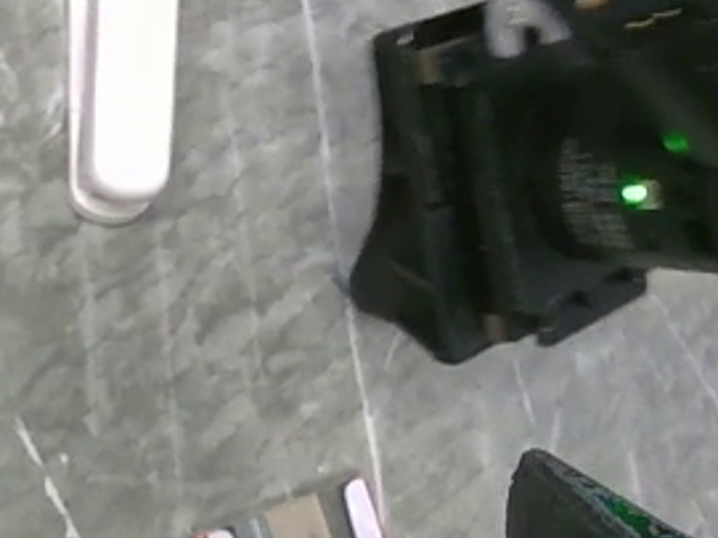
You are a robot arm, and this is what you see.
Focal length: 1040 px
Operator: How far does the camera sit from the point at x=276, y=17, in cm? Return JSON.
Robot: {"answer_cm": 44}
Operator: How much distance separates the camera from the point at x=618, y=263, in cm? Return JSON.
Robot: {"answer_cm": 30}
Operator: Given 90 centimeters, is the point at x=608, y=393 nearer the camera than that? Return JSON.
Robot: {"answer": true}
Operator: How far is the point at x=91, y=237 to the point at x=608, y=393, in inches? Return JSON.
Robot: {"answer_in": 9}
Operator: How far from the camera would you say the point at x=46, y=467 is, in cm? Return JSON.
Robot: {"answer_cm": 34}
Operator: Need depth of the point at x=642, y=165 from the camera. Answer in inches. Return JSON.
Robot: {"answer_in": 10}
